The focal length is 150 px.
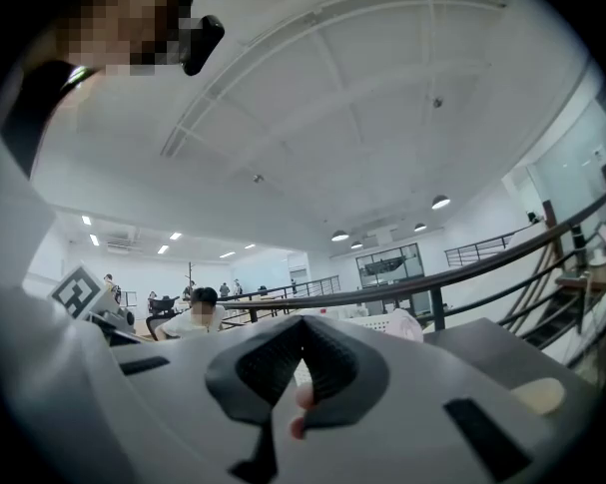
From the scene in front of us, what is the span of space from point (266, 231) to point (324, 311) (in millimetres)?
3203

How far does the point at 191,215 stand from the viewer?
2322 millimetres

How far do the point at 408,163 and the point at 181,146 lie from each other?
5.04 metres

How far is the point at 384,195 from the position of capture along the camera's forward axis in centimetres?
443.6

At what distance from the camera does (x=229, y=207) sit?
293.2 centimetres

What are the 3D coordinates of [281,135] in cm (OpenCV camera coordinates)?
(-40.7, -195.2, 240.8)

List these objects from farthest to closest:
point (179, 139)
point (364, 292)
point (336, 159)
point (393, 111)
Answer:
point (336, 159) > point (393, 111) > point (179, 139) > point (364, 292)

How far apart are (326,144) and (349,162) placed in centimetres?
80.5

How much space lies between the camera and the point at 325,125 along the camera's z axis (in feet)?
7.89

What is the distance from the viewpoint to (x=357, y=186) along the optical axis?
4064mm

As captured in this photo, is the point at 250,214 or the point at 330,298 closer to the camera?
the point at 330,298

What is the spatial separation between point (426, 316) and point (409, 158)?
4.08 metres

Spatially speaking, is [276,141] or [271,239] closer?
[276,141]

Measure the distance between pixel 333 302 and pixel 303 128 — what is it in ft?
9.61

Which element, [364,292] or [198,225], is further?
[198,225]

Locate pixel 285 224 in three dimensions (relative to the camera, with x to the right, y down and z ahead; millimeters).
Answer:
(-513, -511, 4258)

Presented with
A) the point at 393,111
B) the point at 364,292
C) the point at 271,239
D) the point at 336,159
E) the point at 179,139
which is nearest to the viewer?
the point at 364,292

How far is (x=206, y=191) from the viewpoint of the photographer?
2539mm

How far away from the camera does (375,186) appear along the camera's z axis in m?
4.06

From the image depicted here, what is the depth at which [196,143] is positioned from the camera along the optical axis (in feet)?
6.72

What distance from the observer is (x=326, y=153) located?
118.75 inches

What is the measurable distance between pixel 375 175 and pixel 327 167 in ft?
4.66

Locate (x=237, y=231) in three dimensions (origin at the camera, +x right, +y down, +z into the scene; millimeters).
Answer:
(-1406, -233, 3074)
